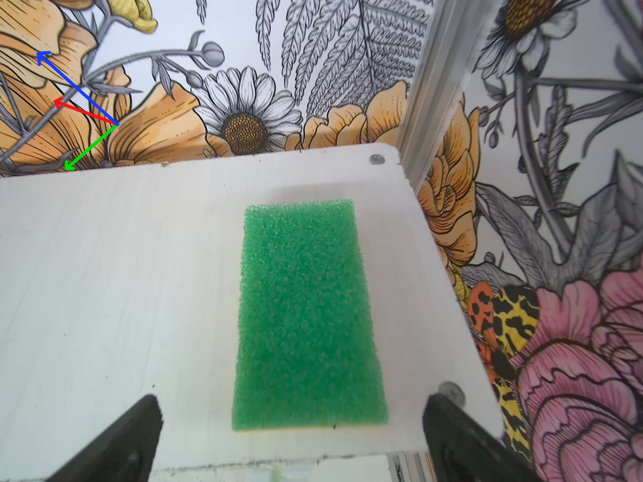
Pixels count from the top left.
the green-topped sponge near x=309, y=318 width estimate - 6 centimeters.
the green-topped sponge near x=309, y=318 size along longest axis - 11 centimeters.
